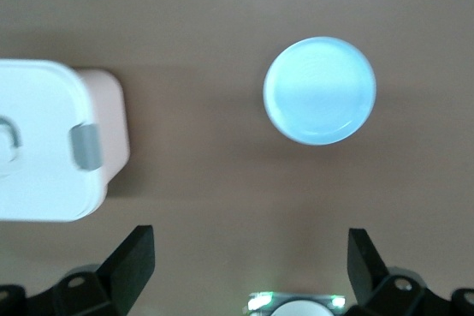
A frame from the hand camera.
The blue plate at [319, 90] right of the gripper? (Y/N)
Y.

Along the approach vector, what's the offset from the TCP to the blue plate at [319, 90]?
41.7 cm.

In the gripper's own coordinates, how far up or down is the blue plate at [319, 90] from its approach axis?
Up 5.5 cm.

